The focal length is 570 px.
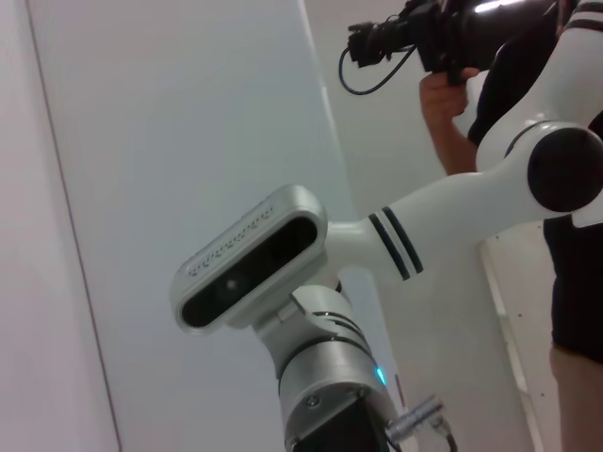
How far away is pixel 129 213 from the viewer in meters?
0.77

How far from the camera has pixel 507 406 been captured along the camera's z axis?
6.573 feet

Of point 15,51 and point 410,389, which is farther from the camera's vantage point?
point 410,389

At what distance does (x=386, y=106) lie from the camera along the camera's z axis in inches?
79.04

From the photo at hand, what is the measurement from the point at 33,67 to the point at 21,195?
21.8 cm

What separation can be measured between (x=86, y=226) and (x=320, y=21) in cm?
151.0

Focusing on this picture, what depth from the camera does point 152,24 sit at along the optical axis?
778 millimetres

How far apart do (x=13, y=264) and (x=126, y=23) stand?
0.36 metres

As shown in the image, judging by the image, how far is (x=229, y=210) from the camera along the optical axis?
0.75 metres

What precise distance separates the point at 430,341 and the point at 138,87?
1.53m

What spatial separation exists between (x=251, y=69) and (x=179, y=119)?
115mm

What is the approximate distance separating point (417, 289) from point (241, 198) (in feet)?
4.62

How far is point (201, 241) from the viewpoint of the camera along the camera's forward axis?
2.458ft

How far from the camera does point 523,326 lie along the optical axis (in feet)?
6.59

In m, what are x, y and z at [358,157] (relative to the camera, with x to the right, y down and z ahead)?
(0.219, -0.246, 1.988)

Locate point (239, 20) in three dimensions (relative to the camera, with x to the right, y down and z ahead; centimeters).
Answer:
(-7.3, -27.4, 75.8)

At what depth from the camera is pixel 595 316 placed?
82.8 cm

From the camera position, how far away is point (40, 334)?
660 mm

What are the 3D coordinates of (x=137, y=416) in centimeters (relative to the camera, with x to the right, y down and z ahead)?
(-20.6, 24.6, 75.4)

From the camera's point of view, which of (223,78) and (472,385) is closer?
(223,78)

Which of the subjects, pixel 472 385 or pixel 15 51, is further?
pixel 472 385
